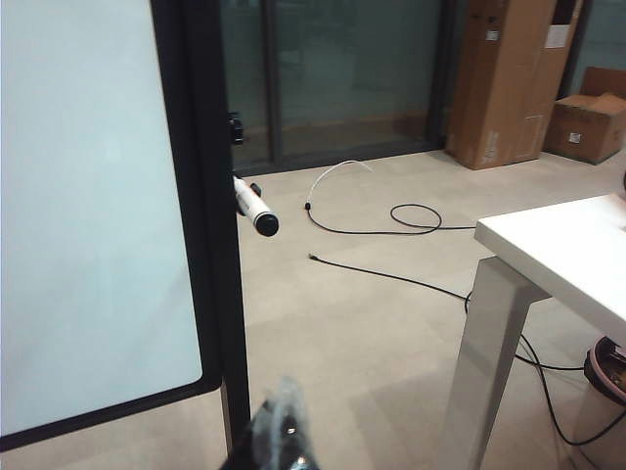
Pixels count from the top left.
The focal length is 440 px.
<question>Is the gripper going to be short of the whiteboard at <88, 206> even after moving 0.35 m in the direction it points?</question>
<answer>No</answer>
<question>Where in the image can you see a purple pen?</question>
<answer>I don't see the purple pen anywhere in the frame.</answer>
